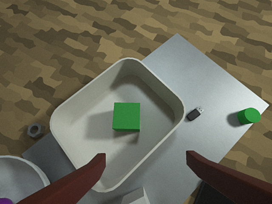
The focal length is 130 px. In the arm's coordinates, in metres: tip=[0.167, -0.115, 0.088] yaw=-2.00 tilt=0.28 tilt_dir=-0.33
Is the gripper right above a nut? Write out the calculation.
Nut: at (33, 128)
Spot straight below the gripper: (142, 152)
Gap right in the image ≈ -0.224 m
Gap up in the image ≈ 0.052 m
Image right, in the arm's axes = (cos(yaw), sin(yaw)) = (cos(-2.00), sin(-2.00)) = (-0.416, -0.909)
Image up, in the arm's axes = (-sin(yaw), cos(yaw)) = (0.909, -0.416)
Move = gap right · image right + gap up · image up = -0.224 · (-0.416, -0.909) + 0.052 · (0.909, -0.416) = (0.140, 0.182) m
Goal = tip + move = (0.167, -0.115) + (0.140, 0.182) = (0.307, 0.067) m
Length of the move = √(0.140² + 0.182²) = 0.230 m
Lined up (within 0.02 m)? 0.230 ≥ 0.02, so no
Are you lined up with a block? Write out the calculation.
Block: at (126, 117)
Spot straight below the gripper: (142, 152)
Gap right in the image ≈ -0.027 m
Gap up in the image ≈ 0.060 m
Image right, in the arm's axes = (cos(yaw), sin(yaw)) = (cos(-2.00), sin(-2.00)) = (-0.416, -0.909)
Image up, in the arm's axes = (-sin(yaw), cos(yaw)) = (0.909, -0.416)
Move = gap right · image right + gap up · image up = -0.027 · (-0.416, -0.909) + 0.060 · (0.909, -0.416) = (0.066, 0.000) m
Goal = tip + move = (0.167, -0.115) + (0.066, 0.000) = (0.233, -0.115) m
Length of the move = √(0.066² + 0.000²) = 0.066 m
Lined up (within 0.02 m)? 0.066 ≥ 0.02, so no
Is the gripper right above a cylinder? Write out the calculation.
Cylinder: at (249, 116)
Spot straight below the gripper: (142, 152)
Gap right in the image ≈ 0.206 m
Gap up in the image ≈ 0.060 m
Image right, in the arm's axes = (cos(yaw), sin(yaw)) = (cos(-2.00), sin(-2.00)) = (-0.416, -0.909)
Image up, in the arm's axes = (-sin(yaw), cos(yaw)) = (0.909, -0.416)
Move = gap right · image right + gap up · image up = 0.206 · (-0.416, -0.909) + 0.060 · (0.909, -0.416) = (-0.031, -0.212) m
Goal = tip + move = (0.167, -0.115) + (-0.031, -0.212) = (0.136, -0.327) m
Length of the move = √((-0.031)² + (-0.212)²) = 0.214 m
Lined up (within 0.02 m)? 0.214 ≥ 0.02, so no
